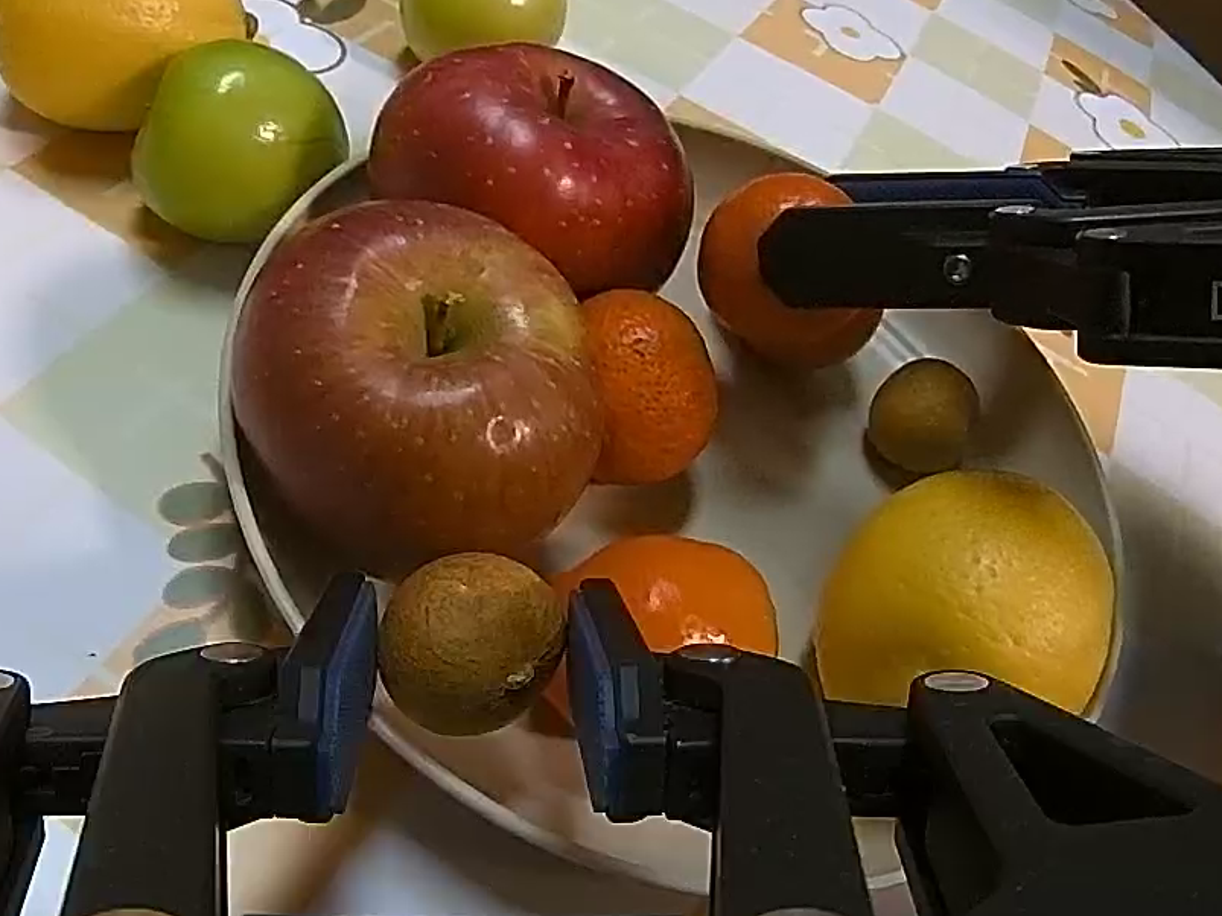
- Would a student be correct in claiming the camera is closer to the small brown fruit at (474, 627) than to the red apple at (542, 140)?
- yes
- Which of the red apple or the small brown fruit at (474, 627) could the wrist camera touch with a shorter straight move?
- the small brown fruit
